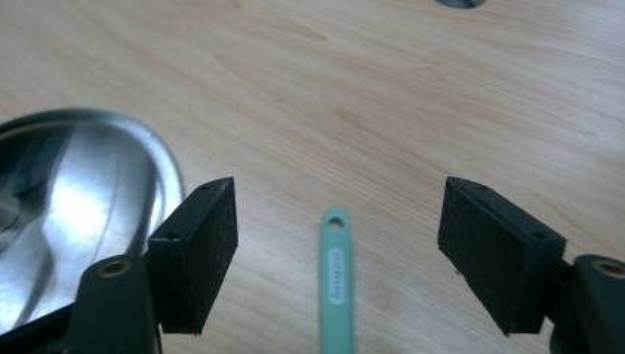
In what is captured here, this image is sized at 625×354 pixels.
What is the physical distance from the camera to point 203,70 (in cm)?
21.0

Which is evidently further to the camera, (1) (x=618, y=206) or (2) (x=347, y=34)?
(2) (x=347, y=34)

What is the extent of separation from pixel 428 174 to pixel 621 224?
9.8cm

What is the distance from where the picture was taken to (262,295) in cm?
14.6

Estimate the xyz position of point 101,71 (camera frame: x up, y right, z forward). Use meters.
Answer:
(0.069, -0.138, 0.208)

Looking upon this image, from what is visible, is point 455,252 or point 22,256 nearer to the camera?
point 455,252

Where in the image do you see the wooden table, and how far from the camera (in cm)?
(384, 82), 20.7 cm

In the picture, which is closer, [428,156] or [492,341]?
[492,341]

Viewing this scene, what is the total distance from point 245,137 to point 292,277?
0.276 feet

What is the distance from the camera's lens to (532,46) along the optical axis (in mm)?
225

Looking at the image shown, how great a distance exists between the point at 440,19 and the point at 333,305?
8.47 inches

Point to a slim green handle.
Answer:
[336,286]

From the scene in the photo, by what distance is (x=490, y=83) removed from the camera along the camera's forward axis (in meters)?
0.208

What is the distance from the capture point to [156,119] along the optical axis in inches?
7.51

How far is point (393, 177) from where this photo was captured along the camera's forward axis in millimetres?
175

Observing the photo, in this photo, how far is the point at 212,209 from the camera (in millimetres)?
80

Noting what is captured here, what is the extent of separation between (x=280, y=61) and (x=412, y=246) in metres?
0.143

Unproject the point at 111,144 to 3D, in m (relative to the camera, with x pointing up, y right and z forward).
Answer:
(0.018, -0.111, 0.178)

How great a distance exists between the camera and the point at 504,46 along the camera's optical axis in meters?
0.224
